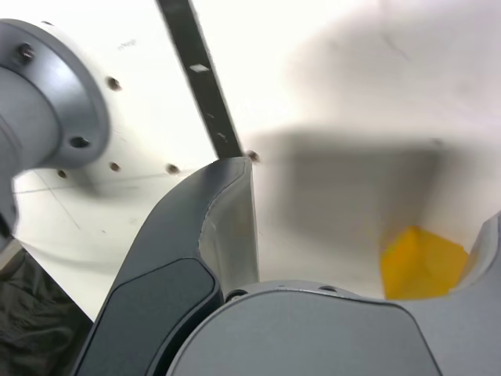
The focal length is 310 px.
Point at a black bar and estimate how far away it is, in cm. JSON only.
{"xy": [205, 86], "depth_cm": 18.6}
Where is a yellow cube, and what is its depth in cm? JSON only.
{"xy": [423, 262], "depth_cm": 18.8}
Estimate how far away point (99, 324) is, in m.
0.064
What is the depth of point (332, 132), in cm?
18.5
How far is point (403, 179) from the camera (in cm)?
19.2
